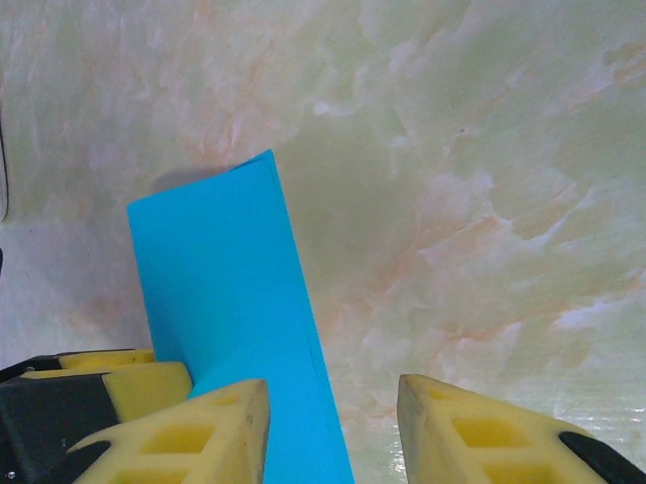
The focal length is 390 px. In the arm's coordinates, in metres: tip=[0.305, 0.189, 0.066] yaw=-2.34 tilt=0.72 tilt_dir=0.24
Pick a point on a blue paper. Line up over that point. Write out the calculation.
Blue paper: at (223, 282)
Where the gripper would land: (425, 336)
Error right in the image: about -0.093 m
Error up in the image: about 0.013 m
Image right, in the arm's axes = (cos(yaw), sin(yaw)) = (cos(-2.34), sin(-2.34)) = (-0.696, -0.718)
Image up, in the arm's axes = (-sin(yaw), cos(yaw)) = (0.718, -0.696)
Move = error right * image right + error up * image up = -0.093 * (-0.696, -0.718) + 0.013 * (0.718, -0.696) = (0.074, 0.058) m
Goal = tip + move = (0.305, 0.189) + (0.074, 0.058) = (0.379, 0.247) m
Length of the move = sqrt(0.074^2 + 0.058^2) = 0.094 m
Lined up already (within 0.02 m)? 0.094 >= 0.02, so no
